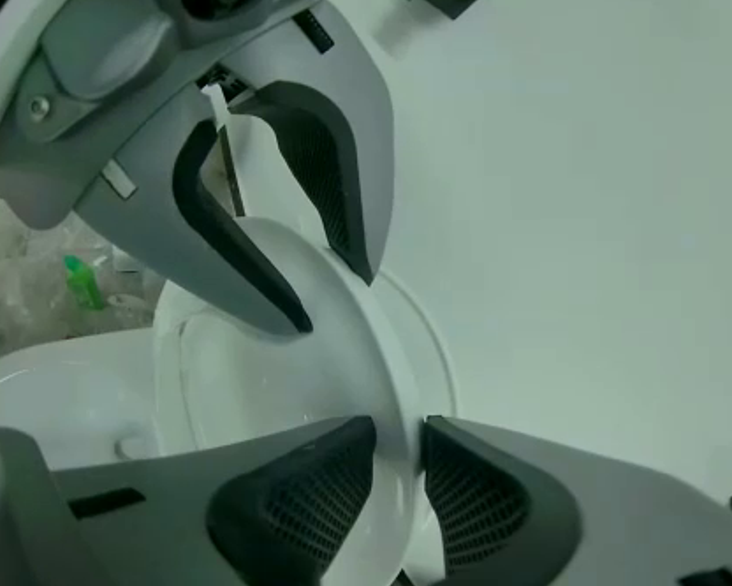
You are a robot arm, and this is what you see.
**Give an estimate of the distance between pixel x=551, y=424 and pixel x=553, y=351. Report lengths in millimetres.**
About 128 millimetres apart.

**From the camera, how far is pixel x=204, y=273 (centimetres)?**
Maybe 8 centimetres.

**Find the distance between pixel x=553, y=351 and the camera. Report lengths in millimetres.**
332 millimetres, roughly.

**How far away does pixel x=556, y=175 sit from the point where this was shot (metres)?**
Around 0.30 metres.

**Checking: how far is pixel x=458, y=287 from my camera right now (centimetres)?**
About 43 centimetres.

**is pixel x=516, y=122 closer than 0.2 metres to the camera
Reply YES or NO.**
NO.

